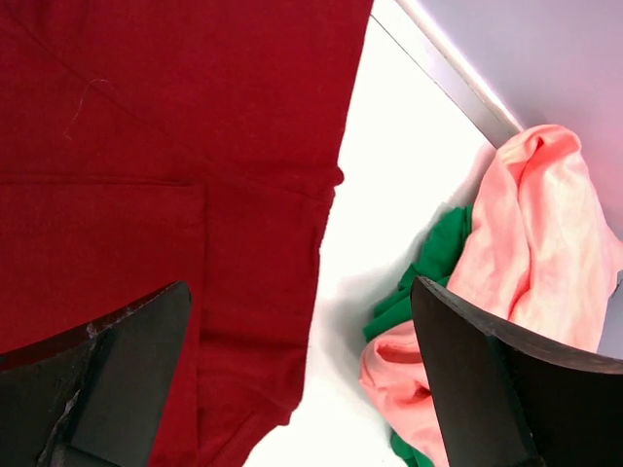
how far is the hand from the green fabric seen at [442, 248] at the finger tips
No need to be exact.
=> Around 7 inches
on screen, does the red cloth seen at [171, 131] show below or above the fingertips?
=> Above
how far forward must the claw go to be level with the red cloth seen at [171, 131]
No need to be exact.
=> Around 4 inches
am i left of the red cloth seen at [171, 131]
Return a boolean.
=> False
